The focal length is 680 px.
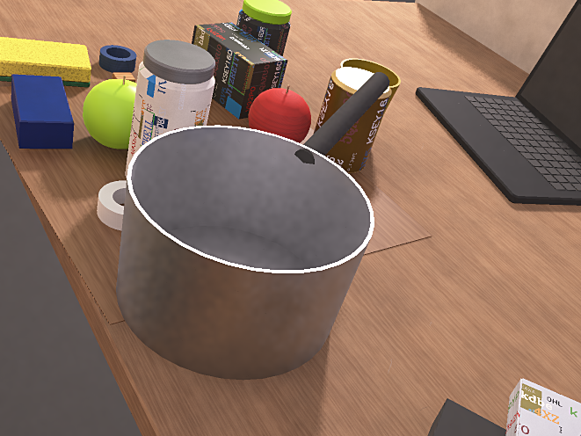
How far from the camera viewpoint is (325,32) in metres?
1.236

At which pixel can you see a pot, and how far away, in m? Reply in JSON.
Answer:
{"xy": [247, 224], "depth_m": 0.683}

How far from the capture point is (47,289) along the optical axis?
69.57 inches

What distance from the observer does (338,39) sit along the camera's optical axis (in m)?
1.220

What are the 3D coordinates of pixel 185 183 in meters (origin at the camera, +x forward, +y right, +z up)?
(0.635, -0.097, 0.032)

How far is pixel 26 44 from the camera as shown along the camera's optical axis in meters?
0.848

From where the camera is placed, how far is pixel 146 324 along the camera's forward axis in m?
0.530

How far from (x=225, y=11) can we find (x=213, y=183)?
634 millimetres

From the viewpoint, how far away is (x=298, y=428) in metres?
0.514

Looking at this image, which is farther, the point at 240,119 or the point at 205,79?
the point at 240,119

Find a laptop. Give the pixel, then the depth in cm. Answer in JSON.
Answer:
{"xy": [577, 116], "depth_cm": 105.2}

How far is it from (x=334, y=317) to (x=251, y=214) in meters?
0.159

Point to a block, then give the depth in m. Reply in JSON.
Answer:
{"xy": [41, 112], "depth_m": 0.716}

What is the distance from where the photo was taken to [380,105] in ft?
2.582

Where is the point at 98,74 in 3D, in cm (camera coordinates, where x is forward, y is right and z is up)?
(89.1, -24.9, 18.7)

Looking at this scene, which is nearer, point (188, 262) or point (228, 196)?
point (188, 262)

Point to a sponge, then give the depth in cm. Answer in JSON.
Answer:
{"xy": [43, 61], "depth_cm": 82.3}

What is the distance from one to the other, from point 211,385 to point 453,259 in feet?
1.104

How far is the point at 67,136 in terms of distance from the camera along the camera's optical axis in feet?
2.373

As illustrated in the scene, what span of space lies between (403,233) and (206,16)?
1.944 feet

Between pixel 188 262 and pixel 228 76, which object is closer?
pixel 188 262
